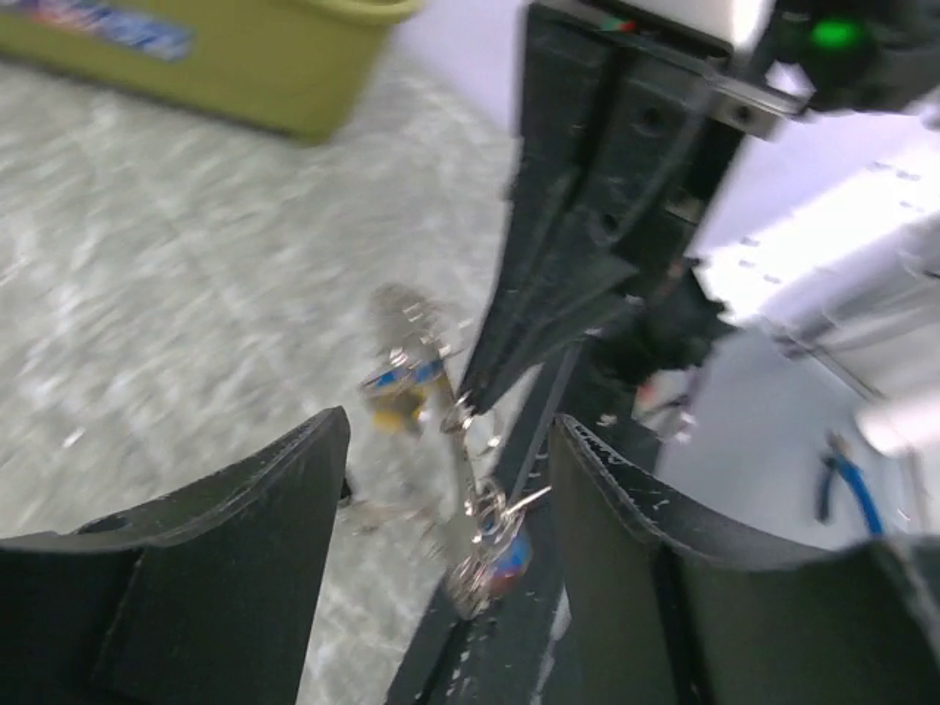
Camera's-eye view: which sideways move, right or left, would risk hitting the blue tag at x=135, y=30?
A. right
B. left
B
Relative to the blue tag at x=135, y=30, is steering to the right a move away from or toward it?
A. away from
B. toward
A
